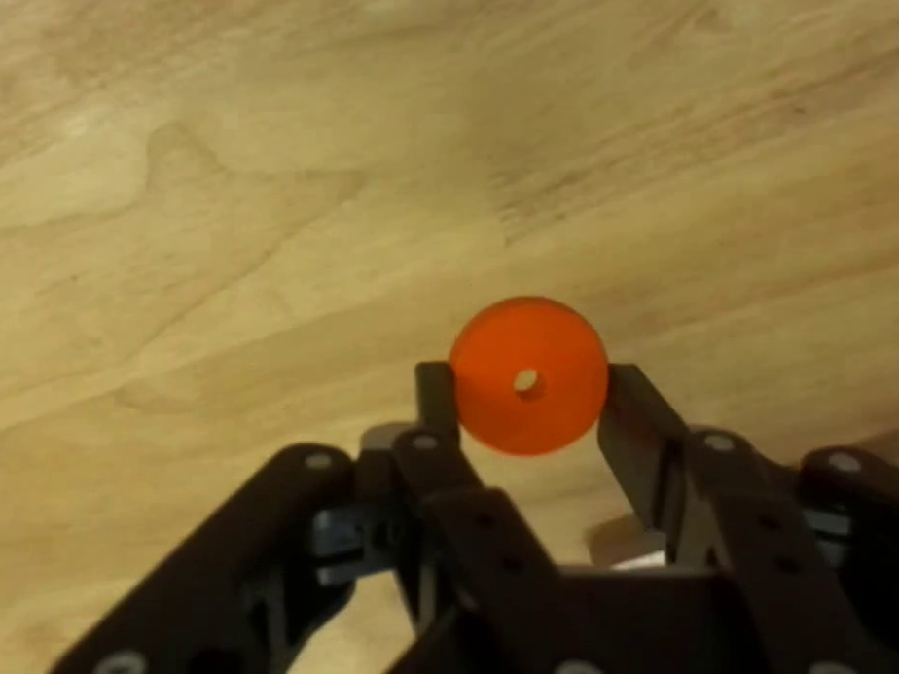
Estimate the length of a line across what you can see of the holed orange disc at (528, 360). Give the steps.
Actual size ≈ 3.6 cm
Edges: (519, 298), (543, 454)
Size in the image = √((543 − 519)² + (454 − 298)²) = 158 px
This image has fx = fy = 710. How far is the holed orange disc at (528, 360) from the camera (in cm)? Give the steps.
Depth = focal length × actual size ÷ size in the image = 710 × 3.6 ÷ 158 = 16.2 cm
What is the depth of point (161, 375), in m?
0.235
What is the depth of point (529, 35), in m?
0.197
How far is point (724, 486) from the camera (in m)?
0.108
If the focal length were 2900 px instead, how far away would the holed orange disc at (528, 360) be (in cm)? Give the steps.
Depth = focal length × actual size ÷ size in the image = 2900 × 3.6 ÷ 158 = 66.1 cm
